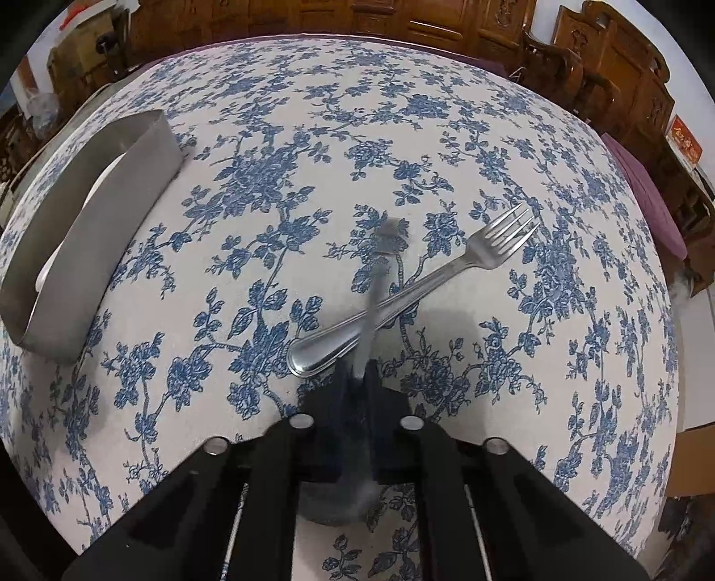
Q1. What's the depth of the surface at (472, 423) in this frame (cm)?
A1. 12.2 cm

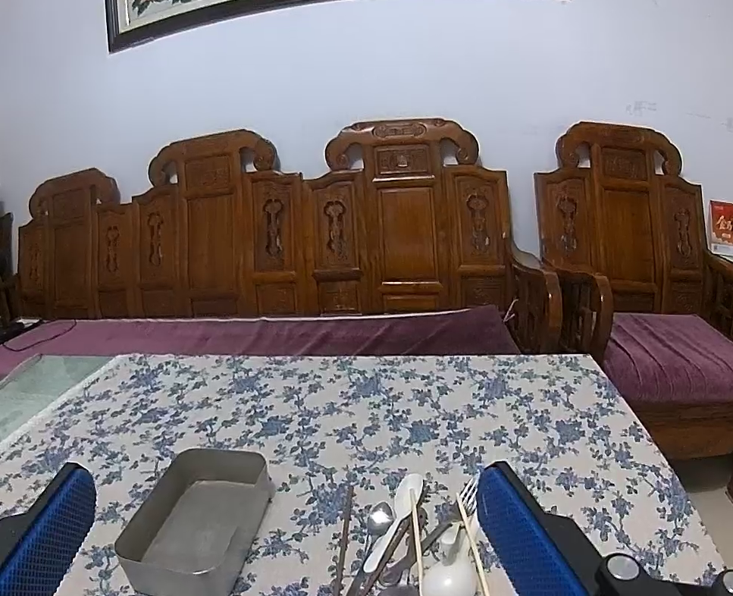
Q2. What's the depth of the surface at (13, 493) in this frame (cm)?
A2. 49.2 cm

